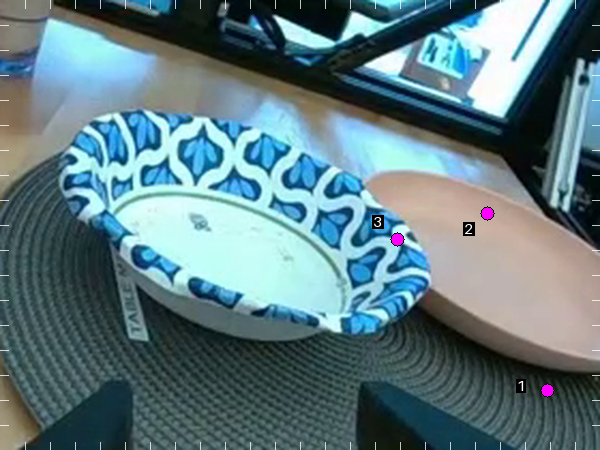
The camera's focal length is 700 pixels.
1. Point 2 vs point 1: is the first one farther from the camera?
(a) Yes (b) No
a
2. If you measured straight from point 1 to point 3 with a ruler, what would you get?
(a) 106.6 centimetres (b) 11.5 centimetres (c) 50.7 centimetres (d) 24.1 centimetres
b
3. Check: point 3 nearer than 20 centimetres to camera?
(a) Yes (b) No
b
